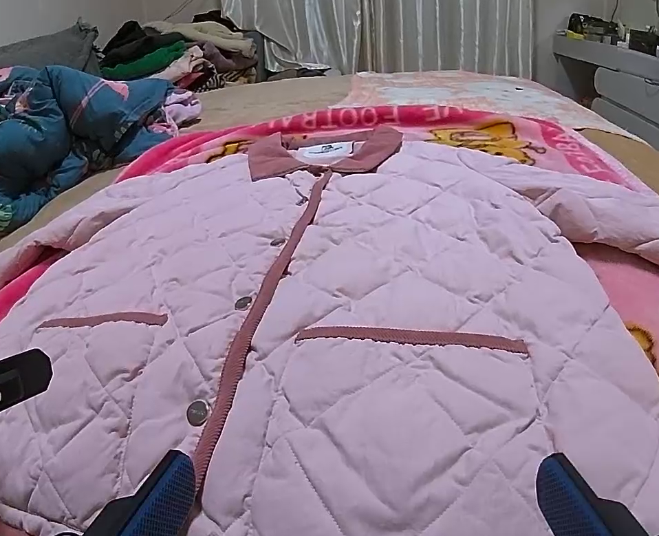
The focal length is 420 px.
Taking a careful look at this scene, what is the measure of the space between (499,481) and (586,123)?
1.01 metres

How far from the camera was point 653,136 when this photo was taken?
1.43m

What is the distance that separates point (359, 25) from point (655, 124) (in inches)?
73.90

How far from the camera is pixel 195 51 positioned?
2.09 m

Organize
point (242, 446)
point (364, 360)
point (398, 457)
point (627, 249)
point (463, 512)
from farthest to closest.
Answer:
1. point (627, 249)
2. point (364, 360)
3. point (242, 446)
4. point (398, 457)
5. point (463, 512)

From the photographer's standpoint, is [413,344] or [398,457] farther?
[413,344]

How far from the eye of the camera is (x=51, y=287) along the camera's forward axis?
370 millimetres

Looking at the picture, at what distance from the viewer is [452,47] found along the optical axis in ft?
8.37

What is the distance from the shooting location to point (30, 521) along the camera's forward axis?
18.4cm

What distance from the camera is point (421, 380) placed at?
21.8 centimetres

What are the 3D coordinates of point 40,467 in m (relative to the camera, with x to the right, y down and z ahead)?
(-0.190, 0.116, 0.202)

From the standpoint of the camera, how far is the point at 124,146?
3.152 feet

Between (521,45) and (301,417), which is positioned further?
(521,45)

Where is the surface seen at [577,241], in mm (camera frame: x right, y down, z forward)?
(247, -36, 374)

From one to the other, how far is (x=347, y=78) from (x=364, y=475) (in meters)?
1.79

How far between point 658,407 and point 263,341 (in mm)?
250

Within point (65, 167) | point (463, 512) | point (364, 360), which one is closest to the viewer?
point (463, 512)

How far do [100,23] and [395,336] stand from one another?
296.9 centimetres

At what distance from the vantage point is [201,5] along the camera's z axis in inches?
98.25

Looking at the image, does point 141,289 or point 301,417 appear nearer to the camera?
point 301,417

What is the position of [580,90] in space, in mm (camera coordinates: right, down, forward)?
(1738, -1368, 2463)

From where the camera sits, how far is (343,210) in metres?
0.45

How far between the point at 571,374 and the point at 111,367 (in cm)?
29.2
